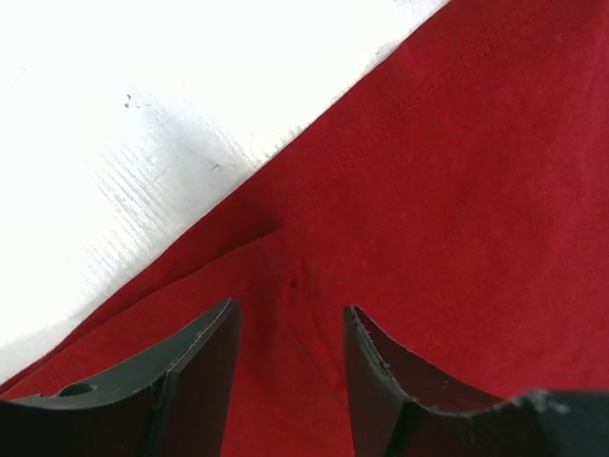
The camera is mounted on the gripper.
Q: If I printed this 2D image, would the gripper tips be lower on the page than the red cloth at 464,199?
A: yes
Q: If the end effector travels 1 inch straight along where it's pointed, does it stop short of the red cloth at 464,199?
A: yes
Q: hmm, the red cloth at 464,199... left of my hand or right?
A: right
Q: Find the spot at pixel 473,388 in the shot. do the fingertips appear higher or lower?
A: higher
